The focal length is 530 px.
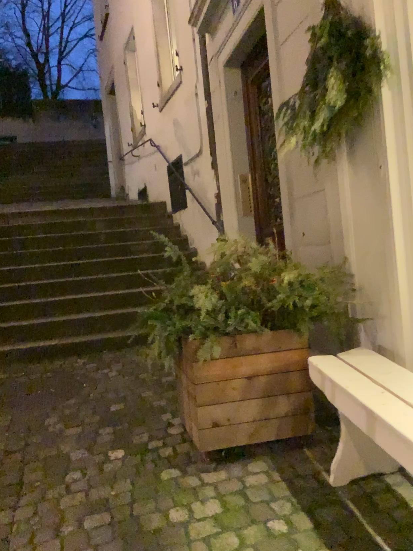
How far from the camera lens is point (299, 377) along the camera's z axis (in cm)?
236

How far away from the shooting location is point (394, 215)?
2041 mm

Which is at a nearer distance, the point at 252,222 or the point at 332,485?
the point at 332,485

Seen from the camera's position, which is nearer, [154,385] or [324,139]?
[324,139]

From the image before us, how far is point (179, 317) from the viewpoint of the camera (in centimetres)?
243

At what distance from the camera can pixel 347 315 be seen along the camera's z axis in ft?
7.99

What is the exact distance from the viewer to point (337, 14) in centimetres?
212

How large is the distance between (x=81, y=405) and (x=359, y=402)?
202cm

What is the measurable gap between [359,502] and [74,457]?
1.34 meters

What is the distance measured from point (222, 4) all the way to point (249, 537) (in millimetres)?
3446

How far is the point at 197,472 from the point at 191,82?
147 inches

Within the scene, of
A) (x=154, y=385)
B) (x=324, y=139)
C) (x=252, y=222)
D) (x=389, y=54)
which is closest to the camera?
(x=389, y=54)

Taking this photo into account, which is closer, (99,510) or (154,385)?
(99,510)

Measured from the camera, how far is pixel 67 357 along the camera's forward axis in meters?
4.40

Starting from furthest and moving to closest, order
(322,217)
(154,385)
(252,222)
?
(252,222) → (154,385) → (322,217)

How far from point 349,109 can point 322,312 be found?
0.83 meters

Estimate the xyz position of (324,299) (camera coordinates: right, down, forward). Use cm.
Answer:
(51, 10, 230)

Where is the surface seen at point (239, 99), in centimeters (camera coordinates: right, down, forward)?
(26, -136, 412)

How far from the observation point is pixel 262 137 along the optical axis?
379 centimetres

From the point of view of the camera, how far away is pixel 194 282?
8.14ft

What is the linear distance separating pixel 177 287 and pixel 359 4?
54.3 inches

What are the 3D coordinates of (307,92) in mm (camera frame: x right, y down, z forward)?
(397, -723, 2099)

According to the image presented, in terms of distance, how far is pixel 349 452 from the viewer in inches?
83.3
